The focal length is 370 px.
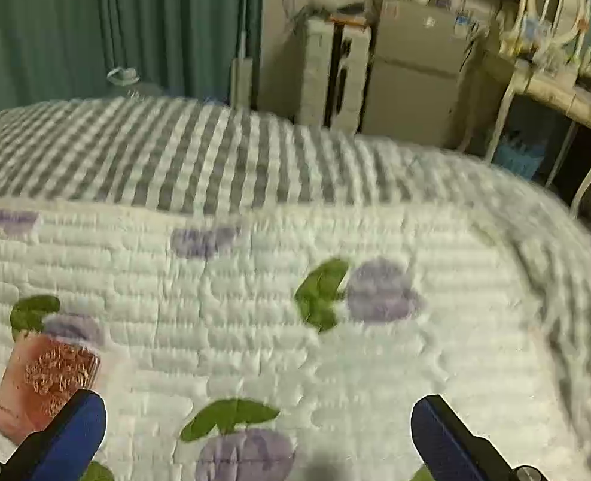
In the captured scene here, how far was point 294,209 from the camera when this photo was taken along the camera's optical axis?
0.232 metres

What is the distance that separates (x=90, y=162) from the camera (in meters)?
0.271

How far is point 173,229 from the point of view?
0.759 feet

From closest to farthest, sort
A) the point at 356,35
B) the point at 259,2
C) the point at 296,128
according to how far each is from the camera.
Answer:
the point at 296,128 → the point at 356,35 → the point at 259,2

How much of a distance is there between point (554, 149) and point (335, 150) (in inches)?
83.94

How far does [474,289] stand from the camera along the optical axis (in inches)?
8.04

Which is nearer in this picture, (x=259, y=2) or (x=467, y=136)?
(x=259, y=2)

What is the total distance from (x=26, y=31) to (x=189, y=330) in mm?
1674

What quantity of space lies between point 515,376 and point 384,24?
1513mm

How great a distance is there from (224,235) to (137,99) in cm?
24.2

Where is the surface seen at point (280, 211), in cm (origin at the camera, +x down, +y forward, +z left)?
(-1.8, 23.1, 0.9)

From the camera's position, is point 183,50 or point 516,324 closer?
point 516,324

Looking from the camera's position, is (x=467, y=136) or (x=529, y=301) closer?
(x=529, y=301)

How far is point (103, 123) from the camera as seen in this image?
323 millimetres

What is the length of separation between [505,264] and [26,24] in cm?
178.1

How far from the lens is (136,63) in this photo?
72.41 inches

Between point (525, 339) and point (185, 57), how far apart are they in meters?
2.123

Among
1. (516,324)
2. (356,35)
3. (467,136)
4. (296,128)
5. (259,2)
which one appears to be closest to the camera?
(516,324)

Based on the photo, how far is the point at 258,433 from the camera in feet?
0.511

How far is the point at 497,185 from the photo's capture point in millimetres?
344

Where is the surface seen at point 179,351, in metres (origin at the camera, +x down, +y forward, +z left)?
(0.063, 0.198, 0.066)

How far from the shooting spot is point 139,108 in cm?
34.7

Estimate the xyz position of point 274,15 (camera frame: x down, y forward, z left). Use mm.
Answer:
(-1161, 1642, 78)
